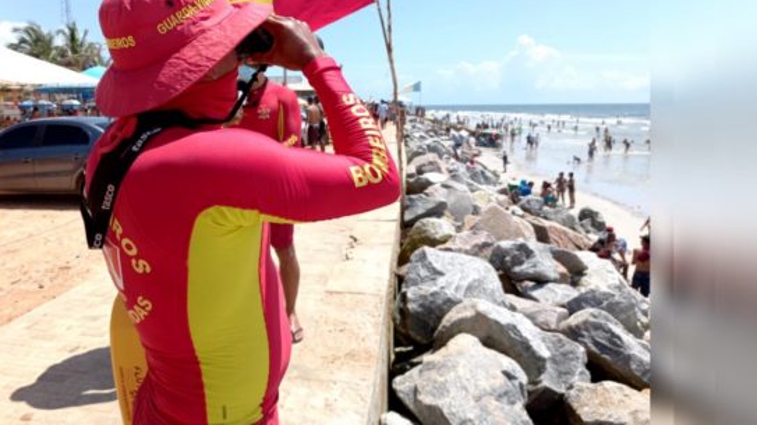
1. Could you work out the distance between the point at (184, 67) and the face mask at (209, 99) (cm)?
11.7 cm
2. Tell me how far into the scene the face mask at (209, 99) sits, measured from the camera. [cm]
155.3 cm
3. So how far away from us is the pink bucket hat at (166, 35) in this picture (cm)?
146.5 cm
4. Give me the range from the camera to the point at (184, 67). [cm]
145.4 cm
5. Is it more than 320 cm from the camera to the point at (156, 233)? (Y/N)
N
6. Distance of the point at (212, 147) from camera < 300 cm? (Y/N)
Y
